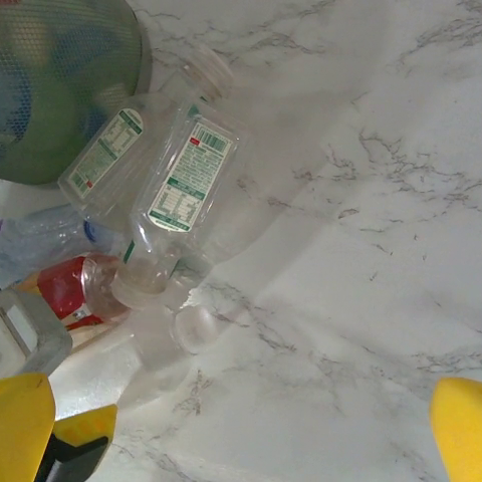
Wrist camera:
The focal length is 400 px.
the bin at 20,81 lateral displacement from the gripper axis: left: 15 centimetres
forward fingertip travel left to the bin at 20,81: 22 centimetres
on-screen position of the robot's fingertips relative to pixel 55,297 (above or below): below
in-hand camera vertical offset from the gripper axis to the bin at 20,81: up: 6 centimetres
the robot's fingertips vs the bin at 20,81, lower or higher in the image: lower
